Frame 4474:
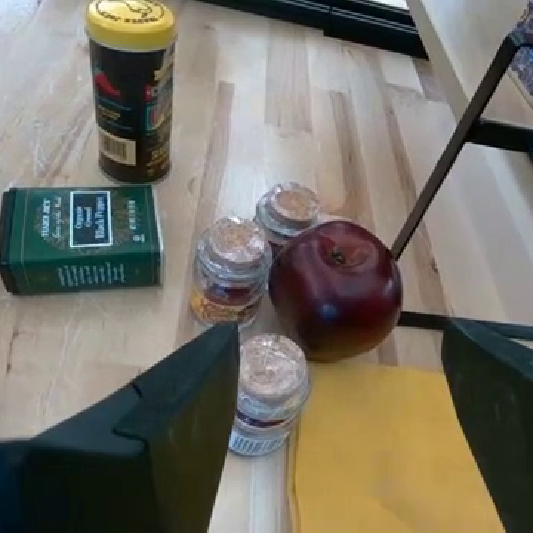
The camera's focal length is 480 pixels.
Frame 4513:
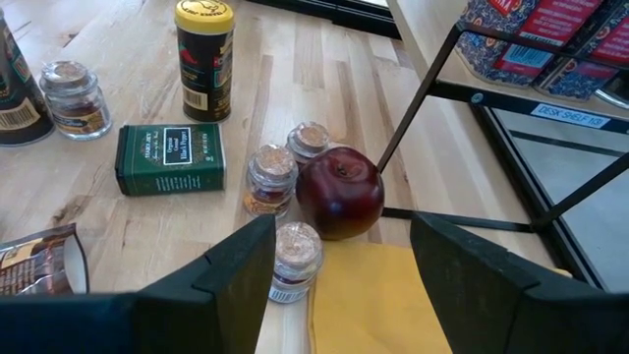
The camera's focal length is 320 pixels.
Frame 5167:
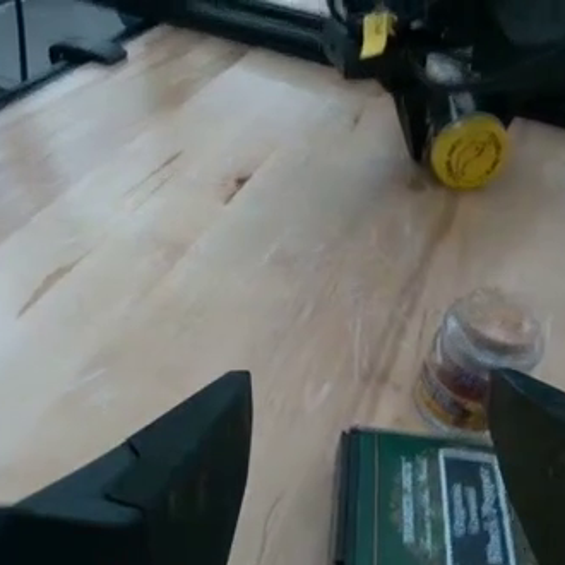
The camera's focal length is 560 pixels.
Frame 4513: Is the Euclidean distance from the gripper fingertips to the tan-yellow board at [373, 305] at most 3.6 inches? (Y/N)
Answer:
N.
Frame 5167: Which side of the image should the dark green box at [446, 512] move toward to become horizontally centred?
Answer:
Left.
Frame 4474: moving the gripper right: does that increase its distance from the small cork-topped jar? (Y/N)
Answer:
Y.
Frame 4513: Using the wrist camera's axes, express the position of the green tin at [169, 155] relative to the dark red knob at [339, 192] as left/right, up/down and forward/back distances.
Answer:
5.3 inches left / 1.1 inches up / 1.1 inches forward.
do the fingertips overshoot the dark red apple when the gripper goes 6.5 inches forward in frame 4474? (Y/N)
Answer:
Y.
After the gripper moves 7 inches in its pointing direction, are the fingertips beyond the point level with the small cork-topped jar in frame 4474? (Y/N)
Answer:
Y.
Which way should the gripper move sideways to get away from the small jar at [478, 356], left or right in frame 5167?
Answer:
Left.
